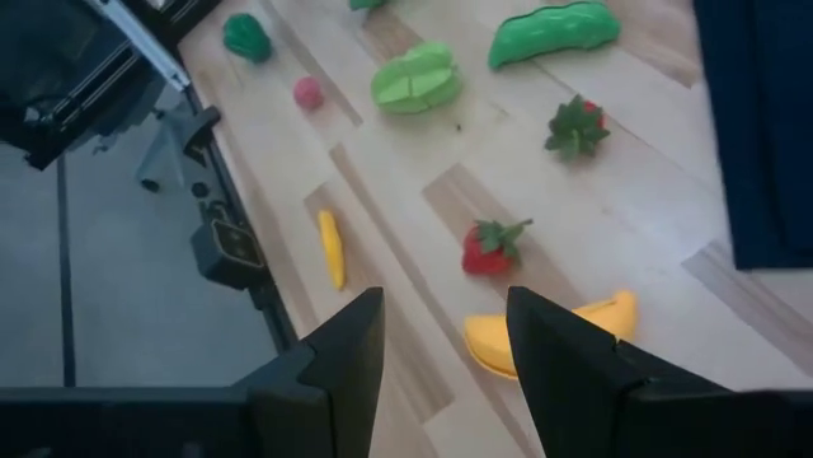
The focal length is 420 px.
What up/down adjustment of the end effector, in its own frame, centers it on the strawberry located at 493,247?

In the end effector's frame, the vertical correction needed to align with the strawberry located at 493,247 is 39 millimeters down.

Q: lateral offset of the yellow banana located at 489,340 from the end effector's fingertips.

For the yellow banana located at 489,340: 34 millimeters to the right.

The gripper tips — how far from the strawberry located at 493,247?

Close to 142 millimeters.

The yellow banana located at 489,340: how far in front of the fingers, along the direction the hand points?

Close to 100 millimeters.

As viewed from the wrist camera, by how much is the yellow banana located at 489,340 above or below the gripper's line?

Estimate: 82 millimeters down.

